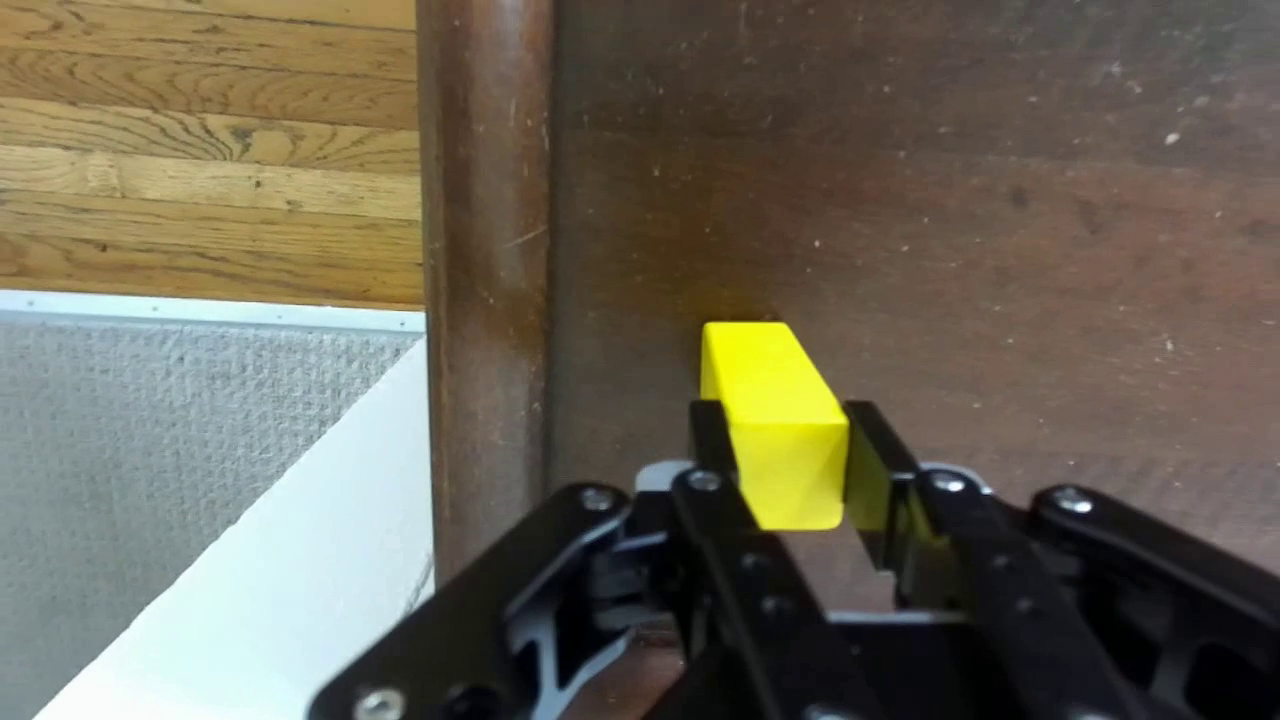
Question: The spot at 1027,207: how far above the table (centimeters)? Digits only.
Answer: 0.0

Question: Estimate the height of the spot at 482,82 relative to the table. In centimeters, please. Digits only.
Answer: 2.3

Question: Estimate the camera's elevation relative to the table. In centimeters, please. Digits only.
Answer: 23.3

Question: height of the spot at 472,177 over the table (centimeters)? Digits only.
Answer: 2.3

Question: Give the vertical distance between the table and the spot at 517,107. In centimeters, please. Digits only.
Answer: 1.9

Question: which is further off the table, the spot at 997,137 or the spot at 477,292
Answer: spot at 477,292

